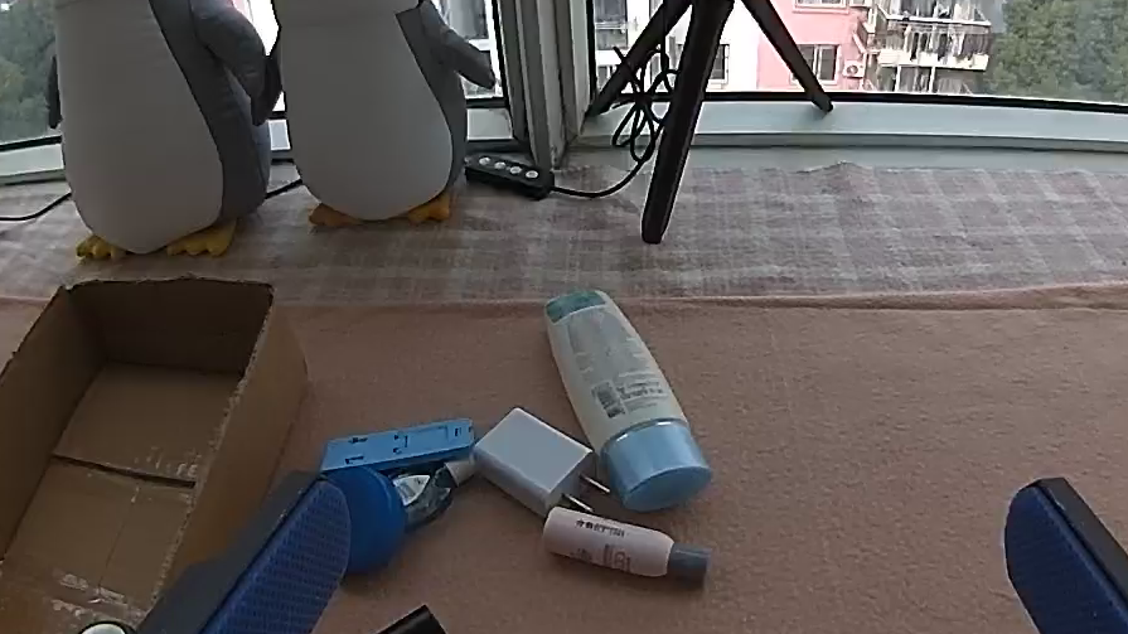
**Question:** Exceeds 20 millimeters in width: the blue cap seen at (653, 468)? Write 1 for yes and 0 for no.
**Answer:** 1

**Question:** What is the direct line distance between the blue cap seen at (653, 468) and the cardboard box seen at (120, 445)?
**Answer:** approx. 298 millimeters

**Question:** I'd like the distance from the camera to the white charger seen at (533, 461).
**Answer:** approx. 332 millimeters

